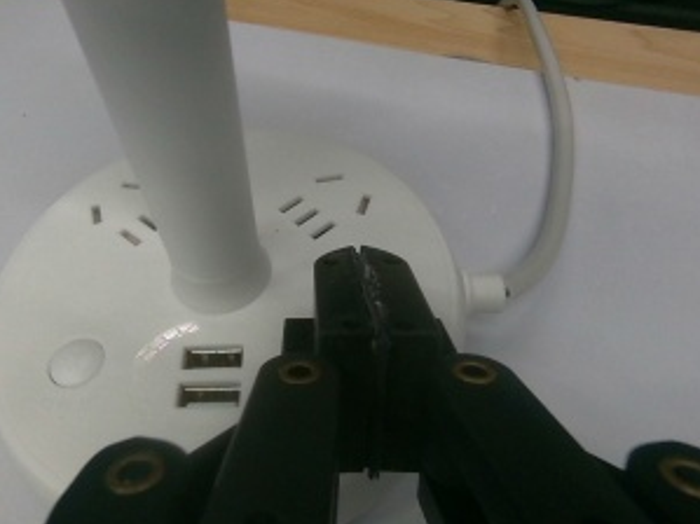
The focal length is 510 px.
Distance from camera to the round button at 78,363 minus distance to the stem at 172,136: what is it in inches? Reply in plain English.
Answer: The depth gap between the stem at 172,136 and the farther round button at 78,363 is 1.0 inches.
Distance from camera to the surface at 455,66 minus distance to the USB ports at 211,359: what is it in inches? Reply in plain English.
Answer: The depth gap between the USB ports at 211,359 and the farther surface at 455,66 is 5.1 inches.
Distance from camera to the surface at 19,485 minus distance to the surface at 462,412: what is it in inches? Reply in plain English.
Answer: The depth gap between the surface at 462,412 and the farther surface at 19,485 is 2.1 inches.
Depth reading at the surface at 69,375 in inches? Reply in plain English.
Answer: The camera is separated from the surface at 69,375 by 4.2 inches.
